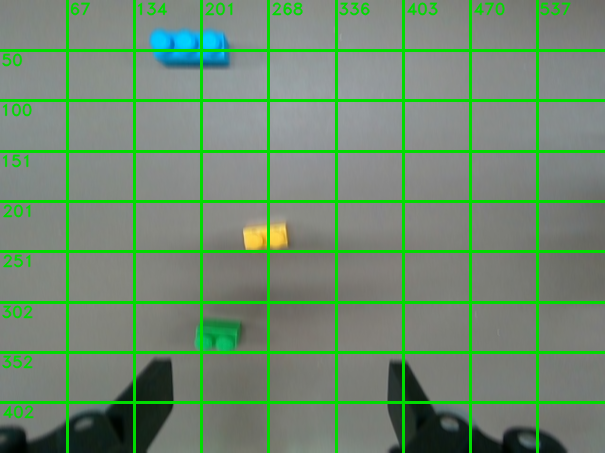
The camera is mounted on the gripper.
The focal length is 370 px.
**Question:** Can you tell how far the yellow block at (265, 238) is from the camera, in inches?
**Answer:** 20.9

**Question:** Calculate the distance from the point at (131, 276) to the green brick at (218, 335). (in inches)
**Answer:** 6.6

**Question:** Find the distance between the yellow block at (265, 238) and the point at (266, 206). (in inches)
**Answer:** 2.3

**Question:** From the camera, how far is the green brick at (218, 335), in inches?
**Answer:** 22.0

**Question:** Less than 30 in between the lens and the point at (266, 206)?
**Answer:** yes

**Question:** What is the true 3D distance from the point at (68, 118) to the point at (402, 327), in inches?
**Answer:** 23.9

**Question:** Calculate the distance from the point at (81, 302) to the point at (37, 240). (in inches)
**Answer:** 4.6

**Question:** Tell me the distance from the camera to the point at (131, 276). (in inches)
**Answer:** 22.7

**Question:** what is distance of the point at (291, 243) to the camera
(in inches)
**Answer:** 22.7

